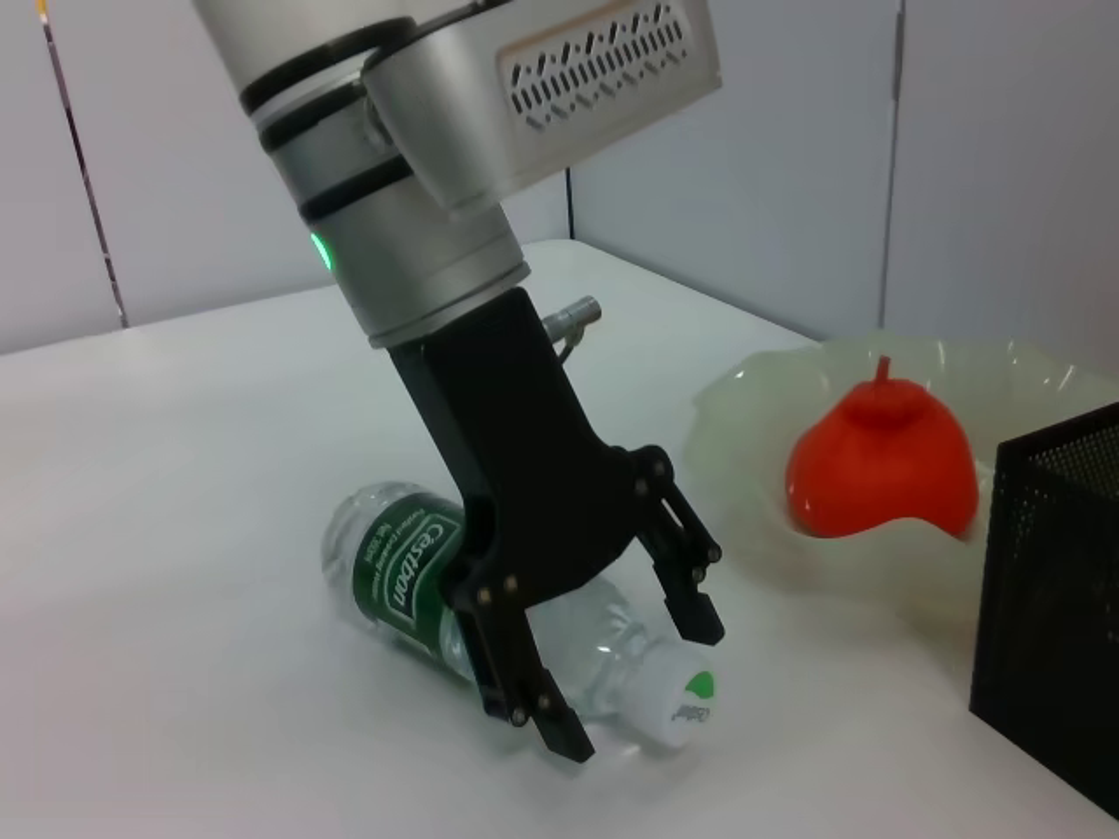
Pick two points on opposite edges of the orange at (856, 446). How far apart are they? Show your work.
Actual size: about 7.8 cm
Edge pixels: (794, 446), (969, 448)
Apparent size = sqrt((969 - 794)^2 + (448 - 446)^2) = 175 px
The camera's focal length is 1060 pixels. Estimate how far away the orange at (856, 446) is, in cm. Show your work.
Distance from the camera = focal length * actual size / apparent size = 1060 * 7.8 / 175 = 47.2 cm
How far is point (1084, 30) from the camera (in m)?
0.502
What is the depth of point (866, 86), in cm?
63.4
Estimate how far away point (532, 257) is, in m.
0.953
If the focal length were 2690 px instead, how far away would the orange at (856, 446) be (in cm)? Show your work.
Distance from the camera = focal length * actual size / apparent size = 2690 * 7.8 / 175 = 119.9 cm
